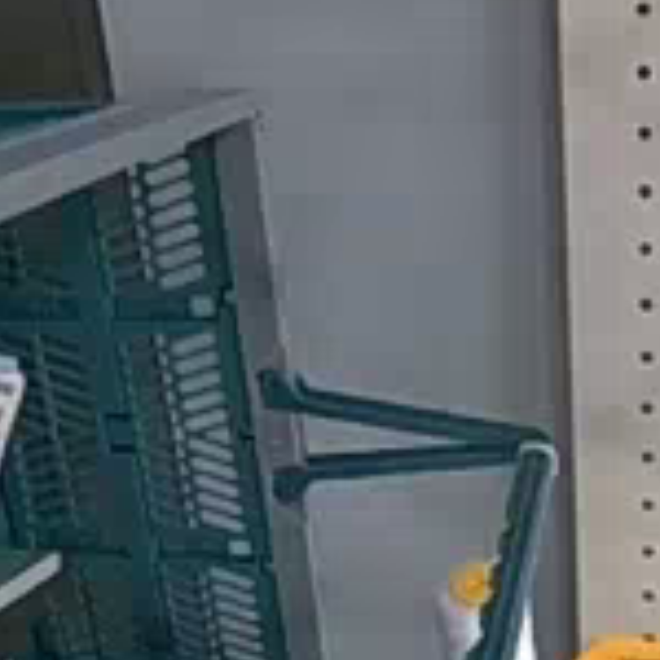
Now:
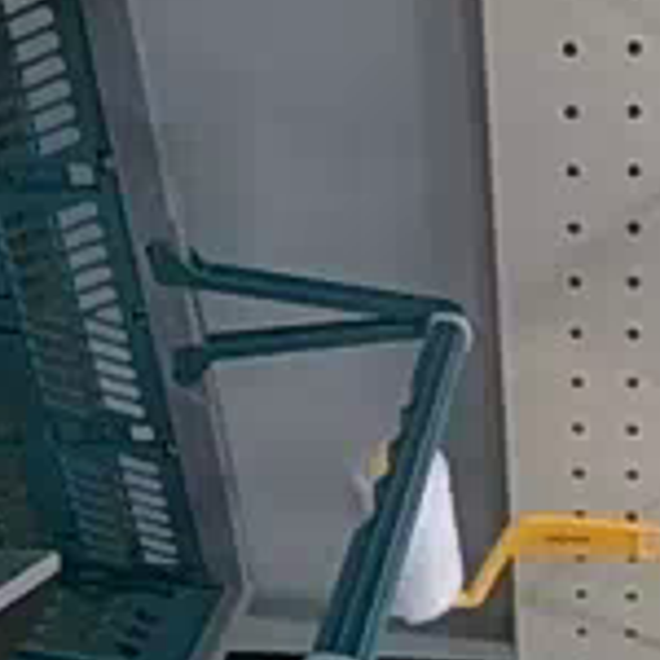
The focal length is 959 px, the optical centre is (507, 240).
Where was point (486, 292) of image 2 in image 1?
[561, 417]
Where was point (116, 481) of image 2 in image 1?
[210, 593]
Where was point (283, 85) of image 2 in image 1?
[375, 219]
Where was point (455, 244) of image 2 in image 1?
[531, 369]
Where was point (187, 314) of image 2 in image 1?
[290, 437]
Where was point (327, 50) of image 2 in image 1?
[417, 188]
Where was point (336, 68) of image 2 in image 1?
[425, 204]
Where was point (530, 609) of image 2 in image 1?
out of view
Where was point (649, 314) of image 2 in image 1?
out of view
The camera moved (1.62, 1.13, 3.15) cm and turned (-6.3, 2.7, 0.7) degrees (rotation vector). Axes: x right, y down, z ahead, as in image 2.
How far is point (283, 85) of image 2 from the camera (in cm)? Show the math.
In image 1: (375, 219)
Lens distortion: small
With the camera's turn undone = (375, 219) rotated by (6.3, -2.7, -0.7) degrees = (326, 114)
Parallax in x = 326 − 283 = 43 px
Pixels from centre = 326 − 507 = -181 px
Depth = (focal length × move right − pixels from centre × move ahead) ÷ parallax = (959 × 1.62 − (-181) × 3.15) ÷ 43 = (1553.58 − (-570.15)) ÷ 43 = 2123.73 ÷ 43 = 49.4 cm
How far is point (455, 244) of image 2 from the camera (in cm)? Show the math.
In image 1: (531, 369)
Lens distortion: small
With the camera's turn undone = (531, 369) rotated by (6.3, -2.7, -0.7) degrees = (487, 263)
Parallax in x = 487 − 455 = 32 px
Pixels from centre = 487 − 507 = -20 px
Depth = (focal length × move right − pixels from centre × move ahead) ÷ parallax = (959 × 1.62 − (-20) × 3.15) ÷ 32 = (1553.58 − (-63)) ÷ 32 = 1616.58 ÷ 32 = 50.5 cm
